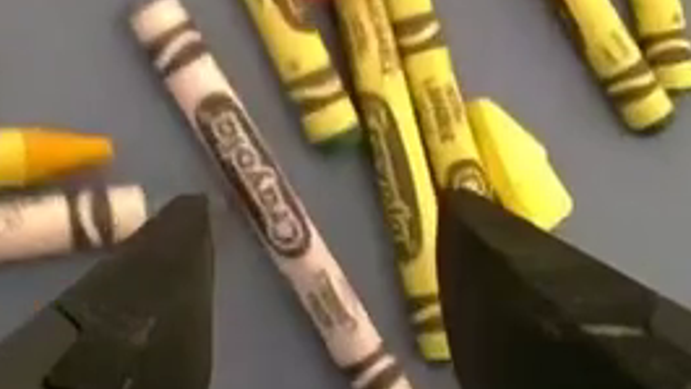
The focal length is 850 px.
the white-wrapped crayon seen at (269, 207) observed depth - 13.6 centimetres
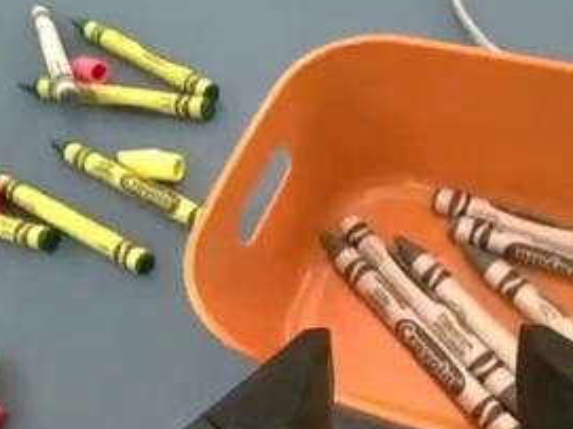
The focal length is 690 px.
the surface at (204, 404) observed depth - 21.3 centimetres
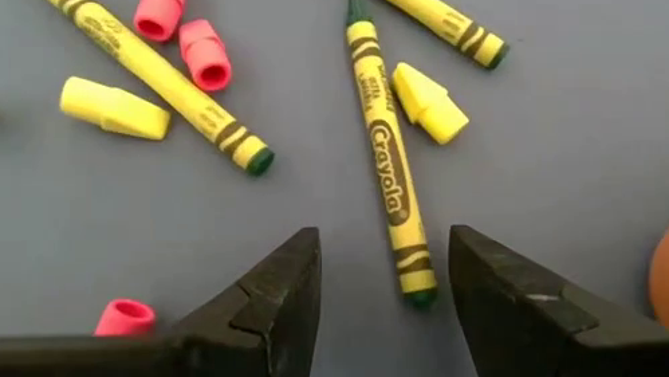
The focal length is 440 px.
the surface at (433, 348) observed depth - 10.8 centimetres
